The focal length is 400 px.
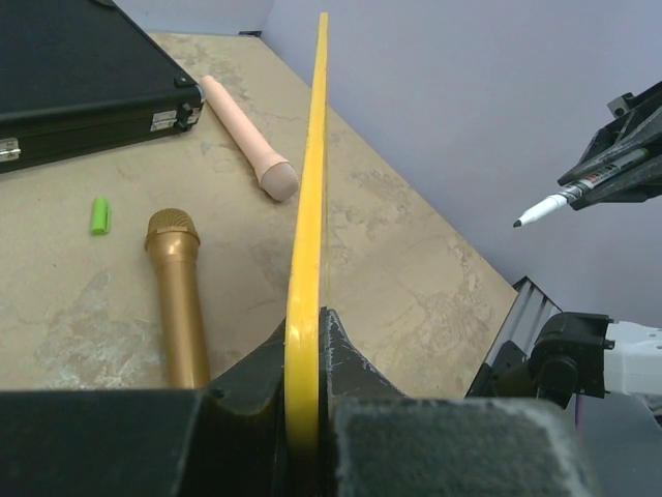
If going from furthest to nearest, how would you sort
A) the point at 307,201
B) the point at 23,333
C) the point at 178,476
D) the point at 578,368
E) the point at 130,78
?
1. the point at 130,78
2. the point at 578,368
3. the point at 23,333
4. the point at 307,201
5. the point at 178,476

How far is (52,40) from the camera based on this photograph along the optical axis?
0.416 meters

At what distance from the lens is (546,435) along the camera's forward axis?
0.038 m

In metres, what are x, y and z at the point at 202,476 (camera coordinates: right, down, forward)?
(-0.013, 0.022, 0.039)

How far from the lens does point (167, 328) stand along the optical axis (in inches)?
13.03

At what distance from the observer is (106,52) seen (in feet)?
1.470

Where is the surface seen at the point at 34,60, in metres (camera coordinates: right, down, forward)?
(-0.294, -0.185, 0.387)

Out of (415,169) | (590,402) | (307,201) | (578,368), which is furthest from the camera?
(415,169)

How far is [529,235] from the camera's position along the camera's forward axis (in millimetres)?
703

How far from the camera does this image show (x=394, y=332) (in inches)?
19.32

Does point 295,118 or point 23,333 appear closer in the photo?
point 23,333

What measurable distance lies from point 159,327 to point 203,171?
0.221m

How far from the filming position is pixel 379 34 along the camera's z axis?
2.357 ft

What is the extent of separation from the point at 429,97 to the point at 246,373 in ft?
2.343

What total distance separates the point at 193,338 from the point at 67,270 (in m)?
0.125

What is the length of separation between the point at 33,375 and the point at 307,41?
742 millimetres

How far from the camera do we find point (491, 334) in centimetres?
58.9

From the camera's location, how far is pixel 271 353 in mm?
93

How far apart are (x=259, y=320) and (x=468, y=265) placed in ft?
1.323

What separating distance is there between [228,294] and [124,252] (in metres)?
0.104

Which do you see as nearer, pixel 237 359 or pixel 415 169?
pixel 237 359

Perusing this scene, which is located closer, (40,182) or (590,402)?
(40,182)

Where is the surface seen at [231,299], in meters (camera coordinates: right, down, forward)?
(-0.107, 0.048, 0.405)
